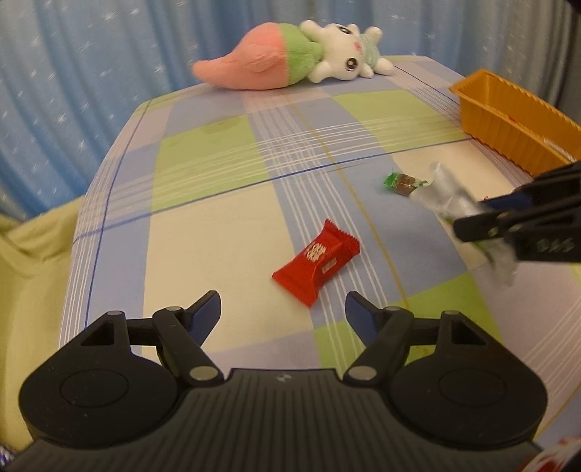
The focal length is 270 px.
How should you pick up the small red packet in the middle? Close the jaws gently around its sides so that you don't crush or tear it.
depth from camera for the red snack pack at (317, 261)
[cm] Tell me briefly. It's about 19.8 centimeters away.
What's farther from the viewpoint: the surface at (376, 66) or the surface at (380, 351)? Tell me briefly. The surface at (376, 66) is deeper.
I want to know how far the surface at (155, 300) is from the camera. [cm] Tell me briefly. 22.2 centimeters, roughly.
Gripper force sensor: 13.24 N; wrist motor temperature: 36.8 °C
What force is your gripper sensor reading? My gripper force sensor reads 13.24 N.
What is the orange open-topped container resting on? The table covered with a patchwork cloth
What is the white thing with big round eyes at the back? A plush toy
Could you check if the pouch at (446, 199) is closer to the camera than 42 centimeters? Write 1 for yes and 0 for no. 1
